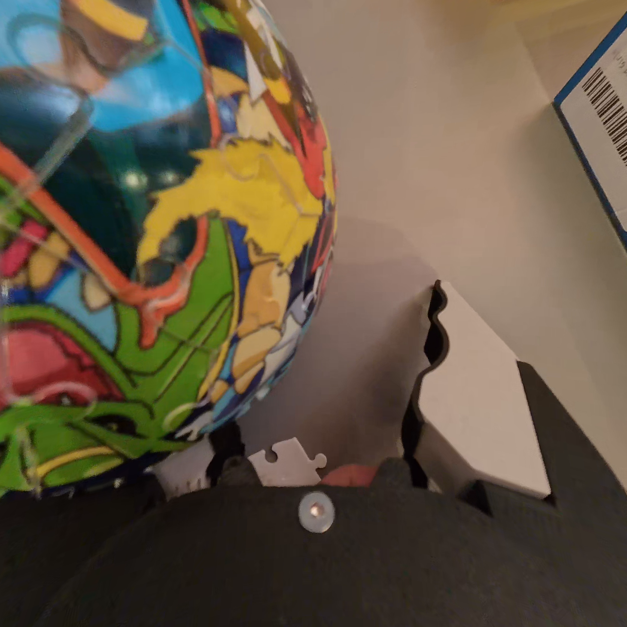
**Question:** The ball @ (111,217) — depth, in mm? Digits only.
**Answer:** 33

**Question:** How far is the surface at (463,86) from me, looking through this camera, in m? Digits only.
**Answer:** 0.166

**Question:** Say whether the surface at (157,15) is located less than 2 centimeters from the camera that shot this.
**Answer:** No

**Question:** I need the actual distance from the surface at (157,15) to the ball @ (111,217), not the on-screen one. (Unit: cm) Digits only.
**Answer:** 2.4

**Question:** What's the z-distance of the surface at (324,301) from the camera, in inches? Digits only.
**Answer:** 5.9

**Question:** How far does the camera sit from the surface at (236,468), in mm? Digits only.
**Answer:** 59

